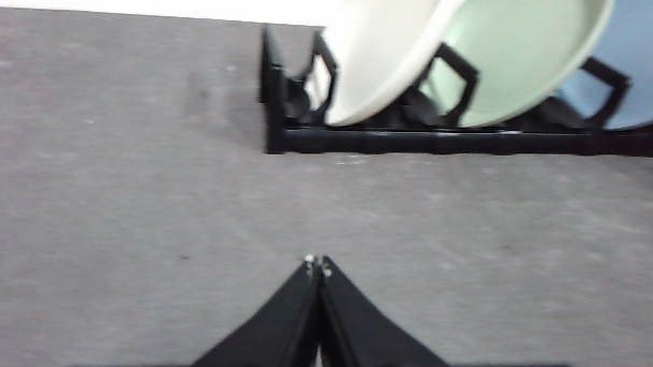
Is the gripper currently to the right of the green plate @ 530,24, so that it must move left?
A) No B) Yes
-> A) No
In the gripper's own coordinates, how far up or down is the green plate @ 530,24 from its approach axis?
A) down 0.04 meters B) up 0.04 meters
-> B) up 0.04 meters
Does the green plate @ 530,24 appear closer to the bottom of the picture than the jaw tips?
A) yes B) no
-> B) no
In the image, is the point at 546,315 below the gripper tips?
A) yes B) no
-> A) yes
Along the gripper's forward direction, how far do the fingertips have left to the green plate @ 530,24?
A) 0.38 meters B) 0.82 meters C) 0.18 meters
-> A) 0.38 meters
